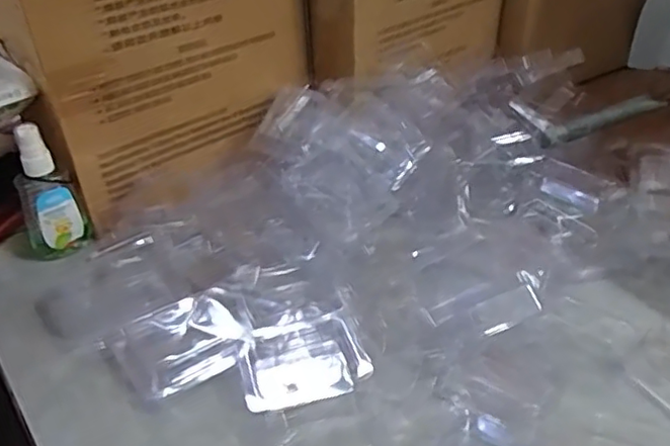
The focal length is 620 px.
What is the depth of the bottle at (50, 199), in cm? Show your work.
Edge pixels: (22, 122), (65, 253)
Physical span ≈ 12.6 cm
Span in pixels = √((65 - 22)² + (253 - 122)²) = 138 px
Distance from the camera = focal length × physical span / span in pixels = 620 × 12.6 / 138 = 56.6 cm
